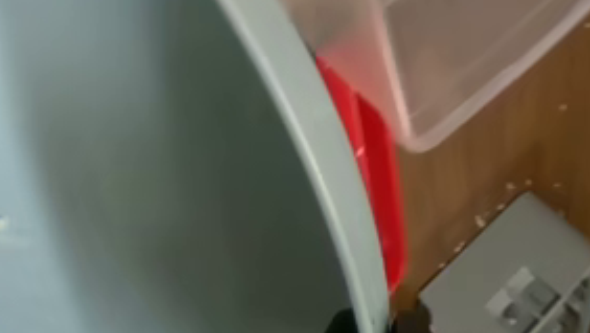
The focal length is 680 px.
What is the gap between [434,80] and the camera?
28.8 centimetres

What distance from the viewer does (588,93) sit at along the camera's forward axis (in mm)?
650

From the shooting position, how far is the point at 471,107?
27.9cm

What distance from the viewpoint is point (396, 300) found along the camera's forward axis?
61.7 centimetres

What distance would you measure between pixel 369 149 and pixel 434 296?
0.26 meters

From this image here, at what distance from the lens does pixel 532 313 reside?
2.018 ft

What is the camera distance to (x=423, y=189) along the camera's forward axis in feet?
1.75

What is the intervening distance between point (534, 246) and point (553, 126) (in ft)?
0.38

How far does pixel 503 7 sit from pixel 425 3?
0.05 meters

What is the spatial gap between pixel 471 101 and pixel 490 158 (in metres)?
0.32

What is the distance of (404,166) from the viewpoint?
1.615ft

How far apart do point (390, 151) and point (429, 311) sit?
0.25 meters

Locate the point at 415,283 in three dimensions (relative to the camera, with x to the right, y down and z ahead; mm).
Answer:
(112, 107, 626)

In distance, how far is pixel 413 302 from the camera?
0.65 m

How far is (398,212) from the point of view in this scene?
0.50 meters

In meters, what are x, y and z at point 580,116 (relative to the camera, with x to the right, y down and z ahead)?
(0.295, -0.051, 0.670)

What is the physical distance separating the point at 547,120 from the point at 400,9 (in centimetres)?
32.8

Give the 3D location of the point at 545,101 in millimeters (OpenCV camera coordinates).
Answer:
(227, -58, 591)
